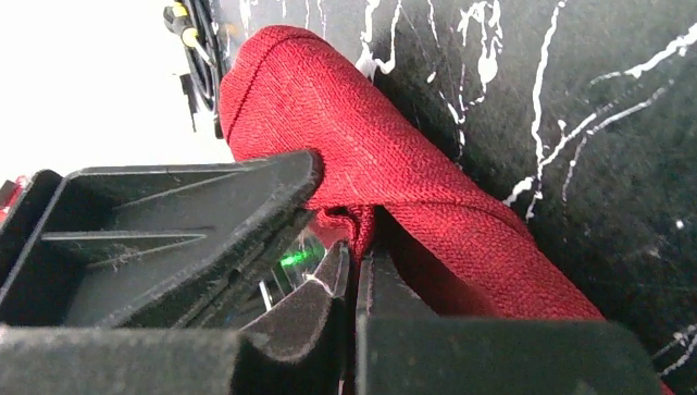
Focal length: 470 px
shallower of pixel 246,7 and pixel 377,391 - pixel 377,391
pixel 561,35 depth value - 88 mm
pixel 89,287 camera distance - 139 mm
depth at pixel 196,132 - 657 mm
point-to-point distance pixel 246,7–pixel 377,391 - 280 mm
pixel 154,65 camera distance - 563 mm
